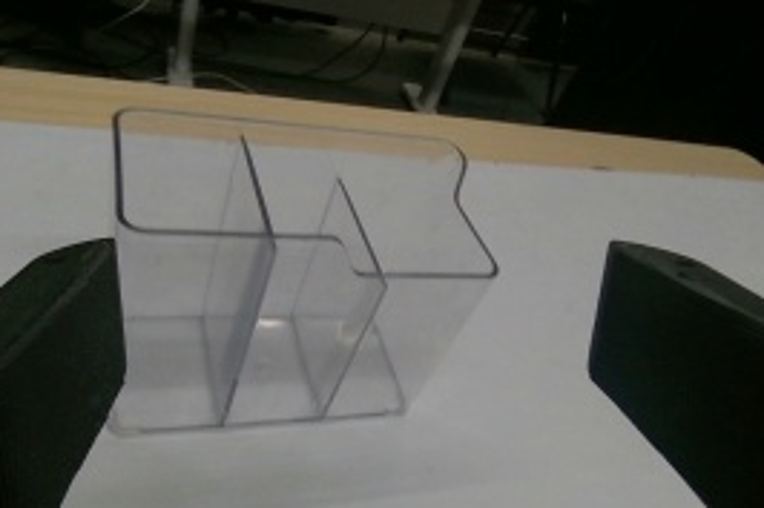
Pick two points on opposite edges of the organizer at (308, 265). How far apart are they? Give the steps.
Physical size ≈ 11.5 cm
Edges: (301, 420), (307, 128)
Size in the image = √((307 − 301)² + (420 − 128)²) = 292 px
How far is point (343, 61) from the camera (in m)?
2.079
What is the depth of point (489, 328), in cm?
32.7
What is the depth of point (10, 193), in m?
0.308
